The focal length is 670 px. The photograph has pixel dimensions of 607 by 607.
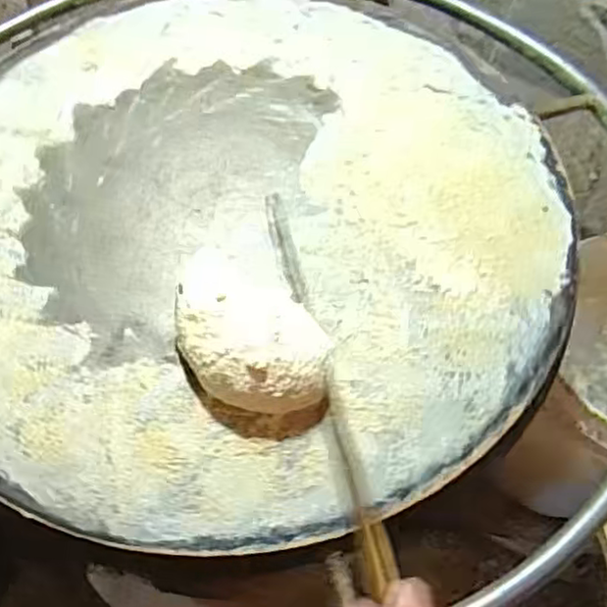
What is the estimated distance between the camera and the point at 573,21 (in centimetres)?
95.2

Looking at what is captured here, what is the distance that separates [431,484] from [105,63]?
1.806 feet

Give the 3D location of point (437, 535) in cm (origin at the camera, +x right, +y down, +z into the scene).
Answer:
(21.0, 37.1, 107.6)

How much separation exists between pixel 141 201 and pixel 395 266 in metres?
0.24

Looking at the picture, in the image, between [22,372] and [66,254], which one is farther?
[66,254]

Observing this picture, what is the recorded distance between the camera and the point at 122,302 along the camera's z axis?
22.57 inches

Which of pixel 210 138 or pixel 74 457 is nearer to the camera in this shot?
pixel 74 457

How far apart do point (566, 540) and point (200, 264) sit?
351mm

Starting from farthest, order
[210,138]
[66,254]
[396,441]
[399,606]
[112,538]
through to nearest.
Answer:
[210,138] > [66,254] > [396,441] > [112,538] > [399,606]

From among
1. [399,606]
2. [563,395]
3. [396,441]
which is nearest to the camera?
[399,606]

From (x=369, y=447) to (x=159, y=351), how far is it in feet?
0.61

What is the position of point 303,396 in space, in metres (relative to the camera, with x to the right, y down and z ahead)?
(-0.001, 0.071, 0.506)

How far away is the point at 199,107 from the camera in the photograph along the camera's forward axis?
70.2cm

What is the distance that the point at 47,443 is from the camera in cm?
50.6

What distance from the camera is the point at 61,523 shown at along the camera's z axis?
0.48 m

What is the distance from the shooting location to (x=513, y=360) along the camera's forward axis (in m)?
0.56

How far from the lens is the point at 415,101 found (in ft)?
2.35

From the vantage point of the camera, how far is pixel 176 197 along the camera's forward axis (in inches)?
25.06

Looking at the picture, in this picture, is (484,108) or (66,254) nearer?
(66,254)

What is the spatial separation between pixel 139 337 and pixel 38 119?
0.948 ft

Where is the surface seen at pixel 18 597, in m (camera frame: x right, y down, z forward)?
(-0.471, 0.487, 1.028)

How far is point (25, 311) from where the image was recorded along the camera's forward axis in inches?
22.33

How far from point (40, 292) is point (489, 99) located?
18.69 inches
